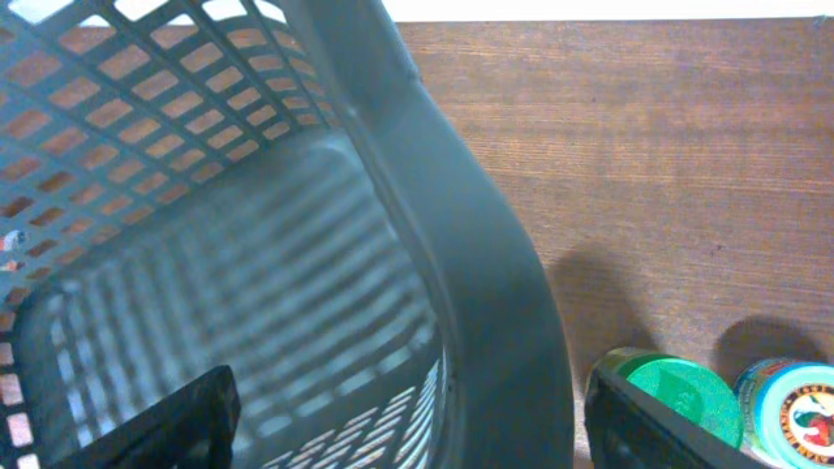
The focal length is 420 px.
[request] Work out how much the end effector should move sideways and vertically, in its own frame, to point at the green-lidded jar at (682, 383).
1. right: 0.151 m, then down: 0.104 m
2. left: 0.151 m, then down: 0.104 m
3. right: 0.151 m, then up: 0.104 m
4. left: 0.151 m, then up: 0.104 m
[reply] 1.
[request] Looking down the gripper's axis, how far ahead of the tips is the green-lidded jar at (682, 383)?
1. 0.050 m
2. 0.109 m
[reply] 2.
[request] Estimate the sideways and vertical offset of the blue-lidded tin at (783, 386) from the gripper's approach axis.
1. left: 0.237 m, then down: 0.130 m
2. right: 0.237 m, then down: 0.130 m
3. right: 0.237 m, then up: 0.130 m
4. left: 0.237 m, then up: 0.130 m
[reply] 2.
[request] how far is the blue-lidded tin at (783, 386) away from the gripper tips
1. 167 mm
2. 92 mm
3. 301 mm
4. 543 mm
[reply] 3.
